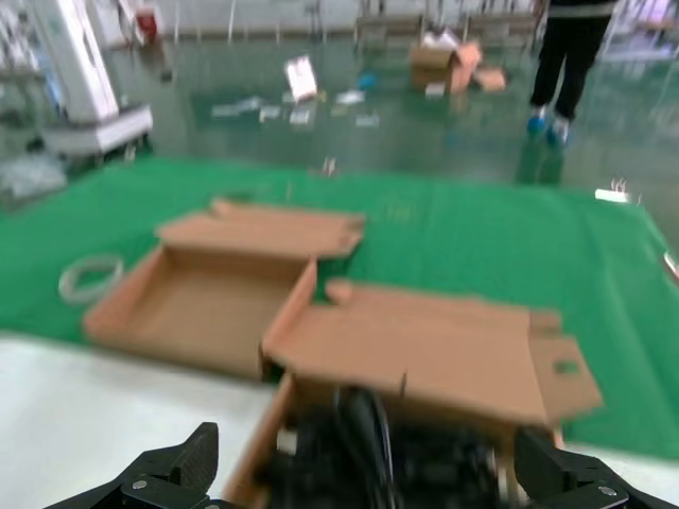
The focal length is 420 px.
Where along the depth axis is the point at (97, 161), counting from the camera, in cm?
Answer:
Around 299.5 cm.
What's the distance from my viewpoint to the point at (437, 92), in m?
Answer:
Around 4.274 m.
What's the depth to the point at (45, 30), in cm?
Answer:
Around 262.7 cm.
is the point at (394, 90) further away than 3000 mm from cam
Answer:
Yes.
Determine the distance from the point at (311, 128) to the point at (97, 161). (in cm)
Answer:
Around 166.7 cm.
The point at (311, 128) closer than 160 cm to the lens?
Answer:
No.
